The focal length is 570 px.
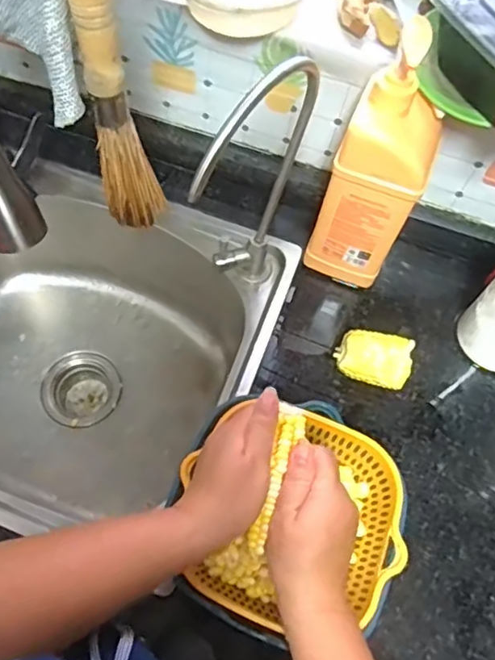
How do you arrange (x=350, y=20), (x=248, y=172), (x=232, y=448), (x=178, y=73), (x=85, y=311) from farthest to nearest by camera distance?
(x=85, y=311)
(x=248, y=172)
(x=178, y=73)
(x=350, y=20)
(x=232, y=448)

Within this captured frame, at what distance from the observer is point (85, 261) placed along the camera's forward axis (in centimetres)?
92.1

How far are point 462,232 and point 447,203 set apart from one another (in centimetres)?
4.4

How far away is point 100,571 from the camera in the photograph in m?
0.359

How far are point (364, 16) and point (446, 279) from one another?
30.9 centimetres

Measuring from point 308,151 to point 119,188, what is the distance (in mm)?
256

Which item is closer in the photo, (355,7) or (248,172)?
(355,7)

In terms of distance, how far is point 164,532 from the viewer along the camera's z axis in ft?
1.255

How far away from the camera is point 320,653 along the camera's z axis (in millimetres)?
370

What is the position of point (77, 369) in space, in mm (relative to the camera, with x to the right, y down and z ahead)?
(-243, 55, 800)

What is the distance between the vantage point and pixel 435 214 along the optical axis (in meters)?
0.682

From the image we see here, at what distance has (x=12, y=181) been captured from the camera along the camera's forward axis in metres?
0.430

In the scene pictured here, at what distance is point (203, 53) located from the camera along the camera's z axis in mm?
593

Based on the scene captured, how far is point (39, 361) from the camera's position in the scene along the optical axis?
31.55 inches

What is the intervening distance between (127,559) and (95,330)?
1.699 ft

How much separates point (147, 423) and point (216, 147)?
49.6 cm

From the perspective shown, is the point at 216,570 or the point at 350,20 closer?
the point at 216,570

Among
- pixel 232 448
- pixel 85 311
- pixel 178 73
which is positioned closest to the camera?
pixel 232 448

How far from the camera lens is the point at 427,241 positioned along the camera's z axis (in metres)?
0.697

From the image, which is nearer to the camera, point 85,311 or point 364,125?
point 364,125

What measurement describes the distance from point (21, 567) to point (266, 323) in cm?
37.5

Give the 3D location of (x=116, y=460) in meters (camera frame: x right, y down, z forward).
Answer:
(-0.173, 0.171, 0.748)

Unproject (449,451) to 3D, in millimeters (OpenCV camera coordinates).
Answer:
(200, 121, 599)
